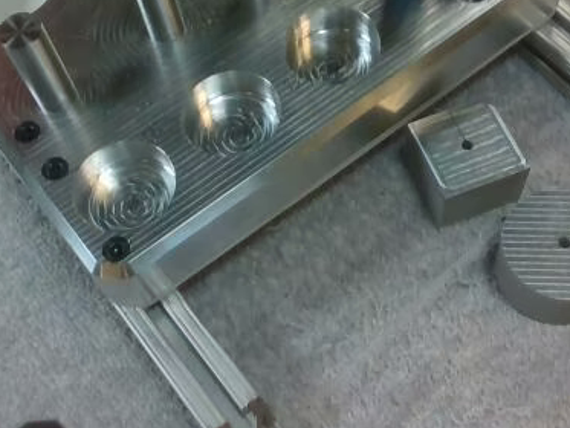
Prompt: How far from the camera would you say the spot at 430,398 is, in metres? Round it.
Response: I'd estimate 0.37 meters.

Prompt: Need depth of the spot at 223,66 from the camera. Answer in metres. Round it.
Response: Depth: 0.39 meters.

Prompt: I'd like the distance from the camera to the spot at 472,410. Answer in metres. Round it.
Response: It's roughly 0.37 meters from the lens.

